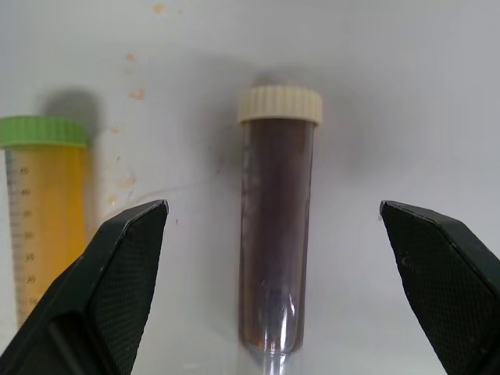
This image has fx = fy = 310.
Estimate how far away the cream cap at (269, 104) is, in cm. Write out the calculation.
Real span ~ 3.4 cm
Edges: (239, 103), (322, 106)
Span in pixels = sqrt((322 - 239)**2 + (106 - 103)**2) = 83 px
Depth = focal length * real span / span in pixels = 310 * 3.4 / 83 = 12.7 cm
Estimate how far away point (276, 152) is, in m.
0.118
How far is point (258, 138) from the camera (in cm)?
12.0
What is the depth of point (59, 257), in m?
0.135
